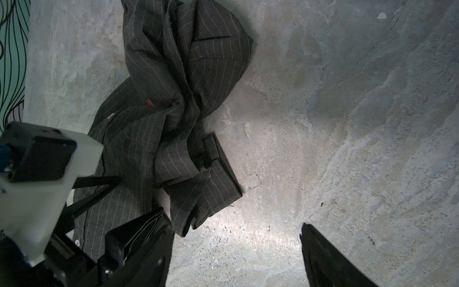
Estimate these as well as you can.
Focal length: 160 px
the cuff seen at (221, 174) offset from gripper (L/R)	left 1.8cm
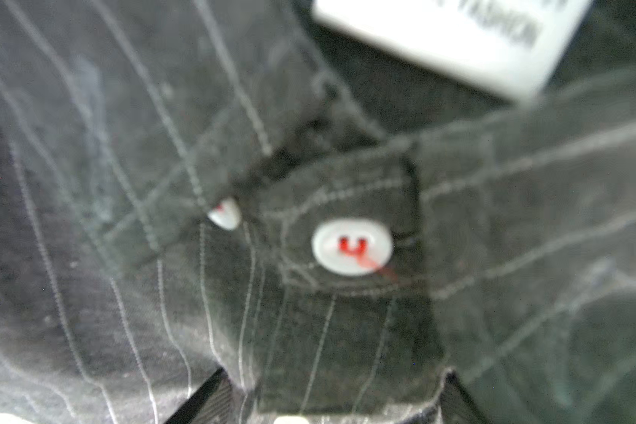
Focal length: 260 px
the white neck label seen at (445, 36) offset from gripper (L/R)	right 2.2cm
